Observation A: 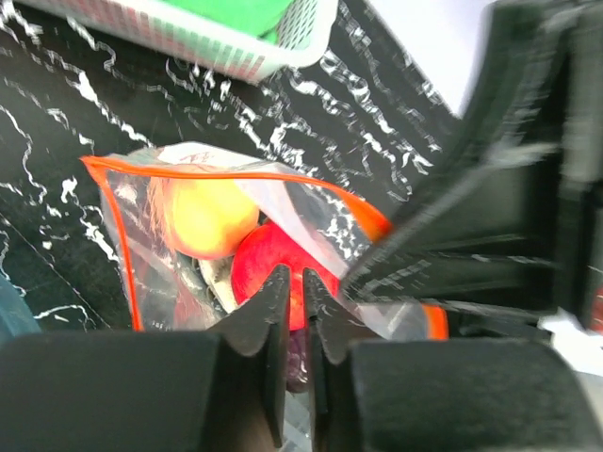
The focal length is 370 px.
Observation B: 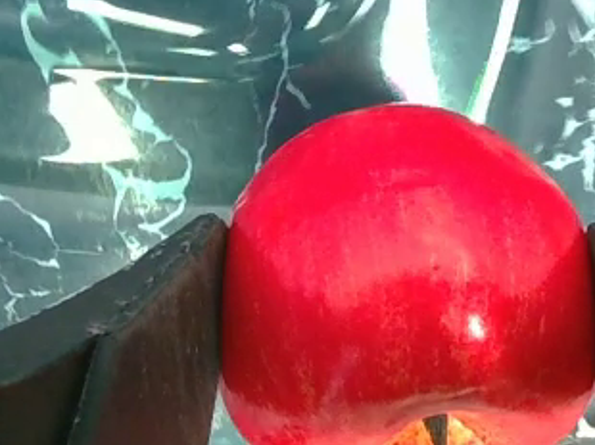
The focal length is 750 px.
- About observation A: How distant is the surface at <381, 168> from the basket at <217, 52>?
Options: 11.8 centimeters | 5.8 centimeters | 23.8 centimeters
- 23.8 centimeters
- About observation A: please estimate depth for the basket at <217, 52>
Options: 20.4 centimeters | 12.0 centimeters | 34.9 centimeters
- 34.9 centimeters
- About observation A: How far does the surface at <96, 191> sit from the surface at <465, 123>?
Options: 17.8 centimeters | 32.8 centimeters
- 32.8 centimeters
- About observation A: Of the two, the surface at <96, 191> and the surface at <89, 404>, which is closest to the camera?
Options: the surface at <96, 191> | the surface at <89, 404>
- the surface at <89, 404>
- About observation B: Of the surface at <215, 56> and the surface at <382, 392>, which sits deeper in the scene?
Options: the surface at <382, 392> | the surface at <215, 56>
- the surface at <215, 56>
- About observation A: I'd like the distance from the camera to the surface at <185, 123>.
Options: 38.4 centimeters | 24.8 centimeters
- 38.4 centimeters
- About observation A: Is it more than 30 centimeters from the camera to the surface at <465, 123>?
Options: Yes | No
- No
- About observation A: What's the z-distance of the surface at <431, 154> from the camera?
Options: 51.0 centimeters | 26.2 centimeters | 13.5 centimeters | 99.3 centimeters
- 51.0 centimeters
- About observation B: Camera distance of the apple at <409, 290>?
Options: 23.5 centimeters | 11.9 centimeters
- 11.9 centimeters
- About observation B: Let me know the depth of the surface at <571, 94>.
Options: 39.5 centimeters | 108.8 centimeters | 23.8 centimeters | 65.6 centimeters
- 23.8 centimeters
